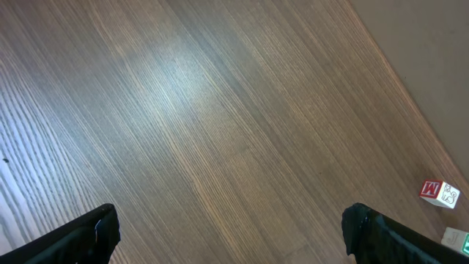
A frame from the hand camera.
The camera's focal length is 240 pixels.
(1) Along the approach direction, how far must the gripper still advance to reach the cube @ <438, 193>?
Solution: 203 mm
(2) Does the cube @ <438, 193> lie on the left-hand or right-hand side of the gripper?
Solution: right
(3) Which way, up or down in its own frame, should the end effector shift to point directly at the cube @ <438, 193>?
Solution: down
